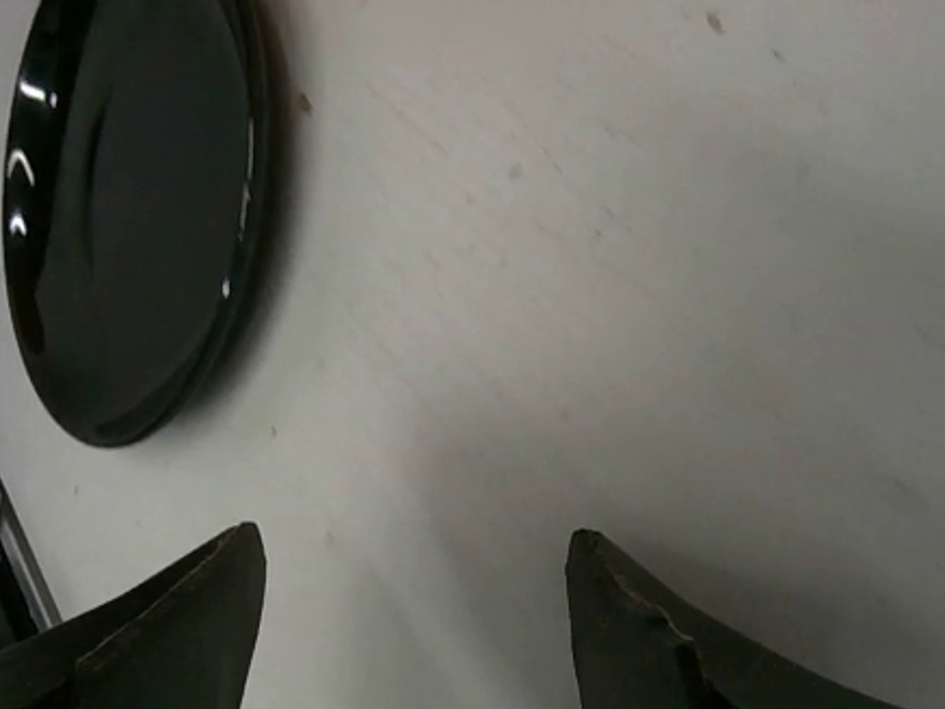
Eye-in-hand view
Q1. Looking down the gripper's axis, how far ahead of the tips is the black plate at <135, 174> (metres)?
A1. 0.138

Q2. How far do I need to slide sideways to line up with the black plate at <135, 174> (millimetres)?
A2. left: 87

